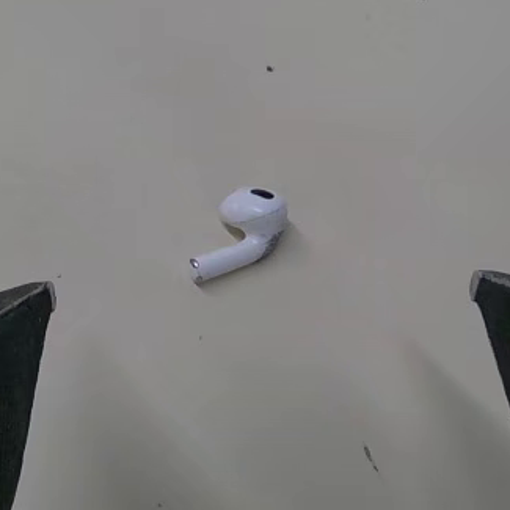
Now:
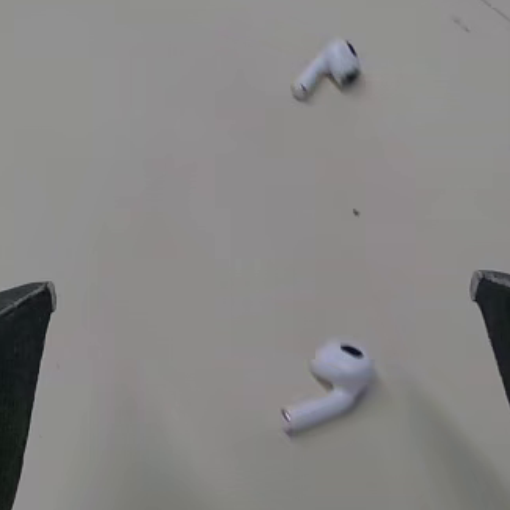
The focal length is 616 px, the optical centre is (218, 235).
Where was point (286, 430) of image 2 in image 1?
[195, 279]
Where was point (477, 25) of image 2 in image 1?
out of view
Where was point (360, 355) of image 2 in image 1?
[271, 197]
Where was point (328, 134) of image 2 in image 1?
out of view
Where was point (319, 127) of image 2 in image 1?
out of view
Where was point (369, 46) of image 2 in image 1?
out of view
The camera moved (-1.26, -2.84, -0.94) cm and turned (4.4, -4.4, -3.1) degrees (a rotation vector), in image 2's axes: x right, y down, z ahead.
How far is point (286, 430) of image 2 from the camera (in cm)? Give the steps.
Match in image 1: (195, 279)
Lens distortion: small
Without the rotation = (195, 279) rotated by (-4.4, 4.4, 3.1) degrees = (239, 327)
Disparity in y = 327 − 430 = -103 px
Pixels from centre = 327 − 235 = 92 px
Depth = (focal length × move down − pixels from centre × move ahead) / disparity = (616 × (-2.84) − 92 × (-0.94)) / (-103) = (-1749.44 − (-86.48)) / (-103) = -1662.96 / (-103) = 16.1 cm
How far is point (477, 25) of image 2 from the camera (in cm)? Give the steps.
Match in image 1: out of view, so can't triangulate
Depth ≈ 26.0 cm
